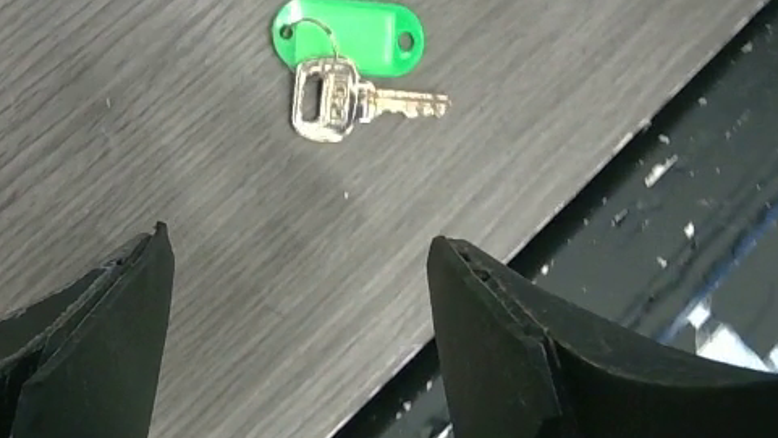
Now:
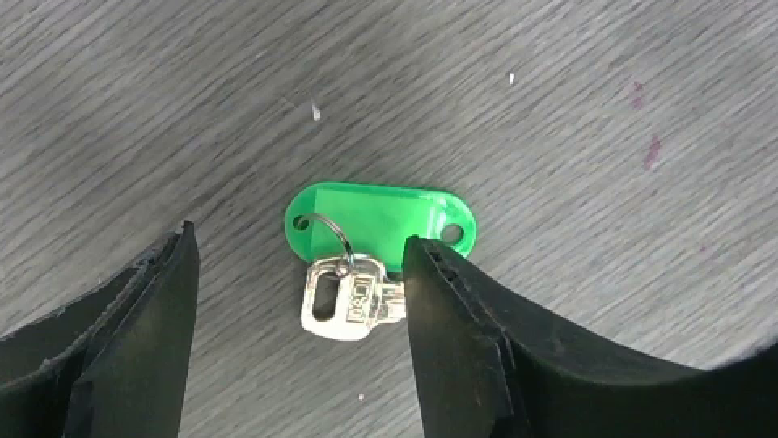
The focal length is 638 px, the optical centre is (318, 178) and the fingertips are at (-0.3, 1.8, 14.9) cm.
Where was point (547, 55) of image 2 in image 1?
out of view
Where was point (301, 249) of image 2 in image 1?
[288, 56]
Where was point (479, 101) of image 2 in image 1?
out of view
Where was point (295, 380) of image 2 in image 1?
[290, 183]
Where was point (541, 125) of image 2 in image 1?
out of view
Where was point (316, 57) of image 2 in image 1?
out of view
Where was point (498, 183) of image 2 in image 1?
out of view
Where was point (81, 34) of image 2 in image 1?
out of view
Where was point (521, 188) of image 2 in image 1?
[452, 3]
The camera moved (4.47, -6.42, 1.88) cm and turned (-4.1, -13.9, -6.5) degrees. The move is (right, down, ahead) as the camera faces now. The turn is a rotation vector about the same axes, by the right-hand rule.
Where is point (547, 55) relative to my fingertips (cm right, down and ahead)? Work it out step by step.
In image 1: out of view, so can't triangulate
Estimated depth ≈ 15.7 cm
Right of the camera = (x - centre x) * depth / focal length = (547 - 318) * 15.7 / 638 = 5.6 cm
Down from the camera = (y - centre y) * depth / focal length = (55 - 178) * 15.7 / 638 = -3.0 cm
Offset = (right, down, depth) - fingertips = (5.6, -3.0, 15.7) - (-0.3, 1.8, 14.9) = (5.9, -4.8, 0.8) cm
Between the fingers? no
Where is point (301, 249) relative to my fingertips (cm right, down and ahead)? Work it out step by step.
In image 1: (288, 56)
Lens distortion: small
Without the rotation = (288, 56) rotated by (4.1, 13.9, 6.5) degrees = (462, 11)
Parallax in y = 11 - 249 = -238 px
Pixels from centre = 11 - 178 = -167 px
Depth = (focal length * move down - pixels from centre * move ahead) / parallax = (638 * (-6.42) - (-167) * 1.88) / (-238) = (-4095.96 - (-313.96)) / (-238) = -3782 / (-238) = 15.9 cm
Right of the camera = (x - centre x) * depth / focal length = (301 - 318) * 15.9 / 638 = -0.4 cm
Down from the camera = (y - centre y) * depth / focal length = (249 - 178) * 15.9 / 638 = 1.8 cm
Offset = (right, down, depth) - fingertips = (-0.4, 1.8, 15.9) - (-0.3, 1.8, 14.9) = (-0.1, 0.0, 1.0) cm
Between the fingers? maybe
